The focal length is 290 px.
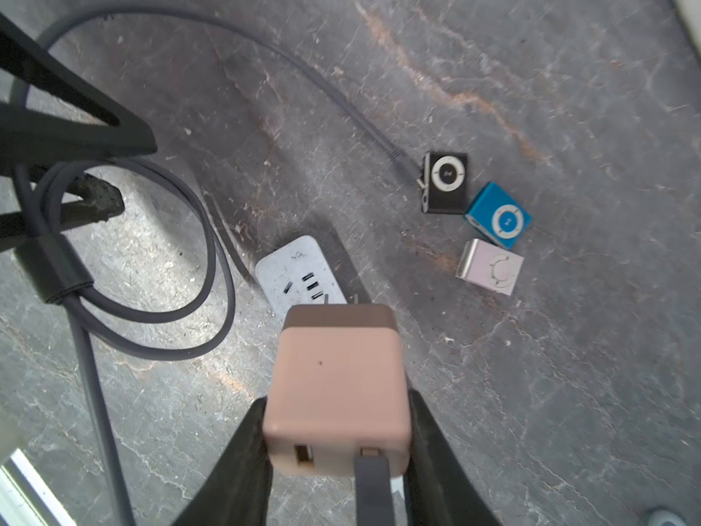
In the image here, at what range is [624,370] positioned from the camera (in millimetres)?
256

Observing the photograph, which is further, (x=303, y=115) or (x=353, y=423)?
(x=303, y=115)

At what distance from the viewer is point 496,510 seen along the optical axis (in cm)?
25.2

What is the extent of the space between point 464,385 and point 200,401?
0.659 feet

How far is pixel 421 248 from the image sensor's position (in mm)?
225

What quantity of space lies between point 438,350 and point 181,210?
21.3 centimetres

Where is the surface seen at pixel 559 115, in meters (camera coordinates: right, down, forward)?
(0.155, -0.103, 0.230)

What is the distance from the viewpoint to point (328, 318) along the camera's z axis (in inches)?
3.99

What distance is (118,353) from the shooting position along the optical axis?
0.663ft

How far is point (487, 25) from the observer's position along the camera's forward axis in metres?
0.217

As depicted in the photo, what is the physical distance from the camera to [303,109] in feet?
0.672

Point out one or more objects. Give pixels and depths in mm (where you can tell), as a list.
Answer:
- pink USB wall adapter [336, 360]: 89 mm
- grey power strip [301, 278]: 187 mm
- grey USB cable [212, 256]

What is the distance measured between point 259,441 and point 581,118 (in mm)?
290

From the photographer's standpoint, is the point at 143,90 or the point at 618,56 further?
the point at 618,56

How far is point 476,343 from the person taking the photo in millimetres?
237

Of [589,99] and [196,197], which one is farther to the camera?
[589,99]

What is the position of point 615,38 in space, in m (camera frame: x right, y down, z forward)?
(0.197, -0.156, 0.230)

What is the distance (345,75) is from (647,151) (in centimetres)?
23.8
